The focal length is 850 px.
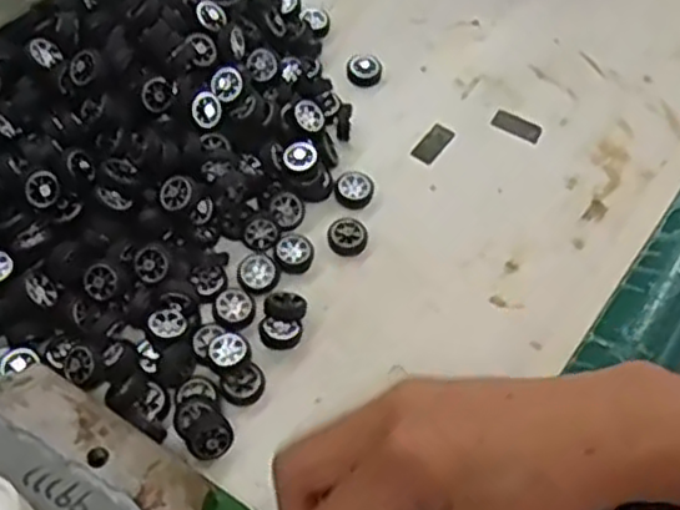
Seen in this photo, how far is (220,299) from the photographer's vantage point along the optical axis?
39.9cm

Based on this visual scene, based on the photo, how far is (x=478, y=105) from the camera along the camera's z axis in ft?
1.588

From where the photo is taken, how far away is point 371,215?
0.435 metres

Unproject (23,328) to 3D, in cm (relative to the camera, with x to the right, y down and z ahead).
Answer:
(-14.1, 3.3, 37.8)

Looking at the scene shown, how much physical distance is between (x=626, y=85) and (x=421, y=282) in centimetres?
18.9

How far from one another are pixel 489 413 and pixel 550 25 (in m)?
0.301

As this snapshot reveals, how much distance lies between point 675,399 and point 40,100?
1.033ft

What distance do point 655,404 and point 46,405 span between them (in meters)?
0.237

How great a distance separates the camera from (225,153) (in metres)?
0.415

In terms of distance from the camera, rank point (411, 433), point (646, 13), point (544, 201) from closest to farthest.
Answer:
point (411, 433)
point (544, 201)
point (646, 13)

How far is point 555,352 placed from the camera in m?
0.400

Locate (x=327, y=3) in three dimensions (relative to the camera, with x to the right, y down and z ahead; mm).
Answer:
(-8, -154, 521)

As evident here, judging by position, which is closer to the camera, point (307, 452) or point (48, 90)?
point (307, 452)

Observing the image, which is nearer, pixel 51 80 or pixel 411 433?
pixel 411 433

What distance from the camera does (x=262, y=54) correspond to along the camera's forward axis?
1.468ft

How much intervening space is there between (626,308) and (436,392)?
0.512 ft

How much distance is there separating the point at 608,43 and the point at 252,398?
1.012 ft

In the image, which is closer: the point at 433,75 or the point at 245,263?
the point at 245,263

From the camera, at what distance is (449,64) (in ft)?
1.630

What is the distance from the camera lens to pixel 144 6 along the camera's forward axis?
1.422 feet

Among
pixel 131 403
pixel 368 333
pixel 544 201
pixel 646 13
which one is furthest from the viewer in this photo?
pixel 646 13

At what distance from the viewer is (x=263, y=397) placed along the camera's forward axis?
383 millimetres

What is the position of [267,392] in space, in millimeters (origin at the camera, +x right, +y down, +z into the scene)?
(-33, 62, 385)
